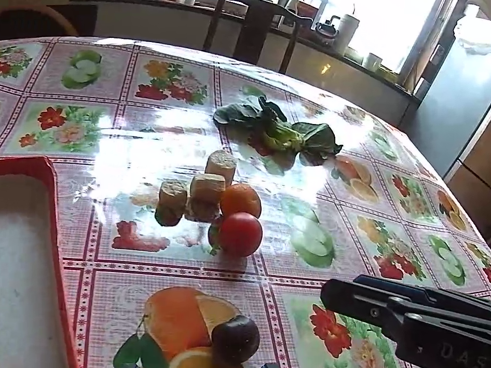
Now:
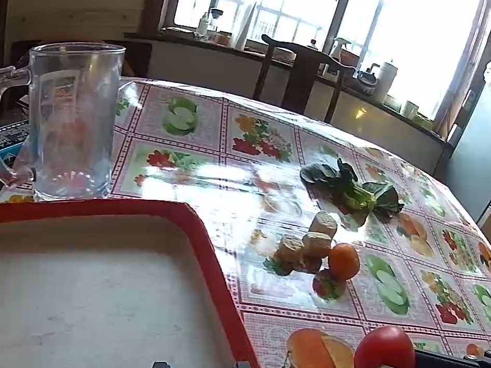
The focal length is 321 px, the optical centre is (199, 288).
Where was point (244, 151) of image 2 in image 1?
[148, 97]
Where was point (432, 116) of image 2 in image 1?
[397, 69]
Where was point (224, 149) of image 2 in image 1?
[125, 97]
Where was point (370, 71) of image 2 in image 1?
[330, 23]
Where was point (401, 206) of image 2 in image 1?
[340, 147]
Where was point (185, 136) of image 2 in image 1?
[83, 88]
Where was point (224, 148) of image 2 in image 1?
[126, 95]
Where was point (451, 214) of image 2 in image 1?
[406, 160]
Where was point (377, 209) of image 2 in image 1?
[308, 150]
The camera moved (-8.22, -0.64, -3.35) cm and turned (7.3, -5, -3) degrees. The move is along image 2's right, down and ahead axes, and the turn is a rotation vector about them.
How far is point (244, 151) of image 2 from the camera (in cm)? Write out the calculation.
Match in image 1: (148, 97)
Lens distortion: too large to triangulate
Depth by eye ≈ 40.8 cm
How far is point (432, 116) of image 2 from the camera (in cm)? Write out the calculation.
Match in image 1: (397, 69)
Lens distortion: too large to triangulate
Depth by eye ≈ 132.8 cm
